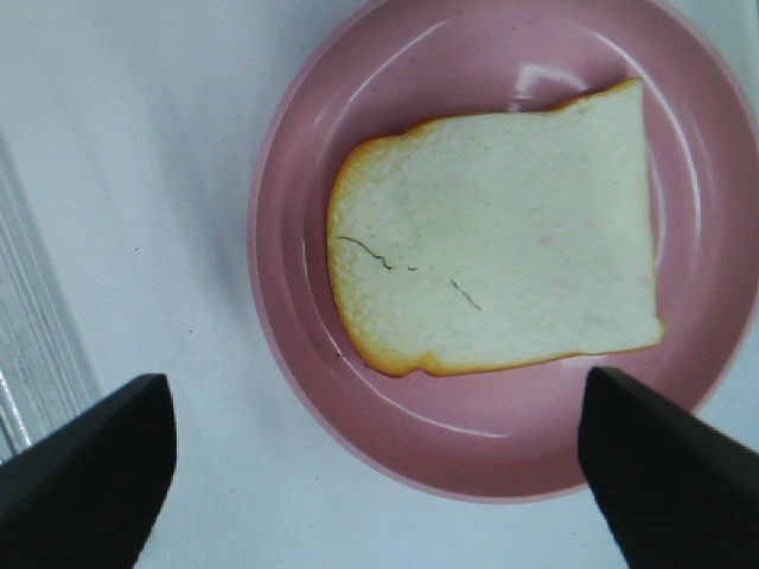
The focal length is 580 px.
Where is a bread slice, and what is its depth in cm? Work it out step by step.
Pixel: (491, 240)
Edges: (328, 258), (649, 212)
Size in pixels = √((649 - 328)² + (258 - 212)²) = 324 px
Actual size ≈ 13.1 cm
Depth = focal length × actual size / size in pixels = 580 × 13.1 / 324 = 23.5 cm
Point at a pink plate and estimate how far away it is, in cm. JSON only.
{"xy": [491, 438], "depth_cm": 25.8}
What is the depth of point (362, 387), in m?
0.247
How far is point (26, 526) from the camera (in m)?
0.072
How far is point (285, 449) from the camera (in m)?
0.256
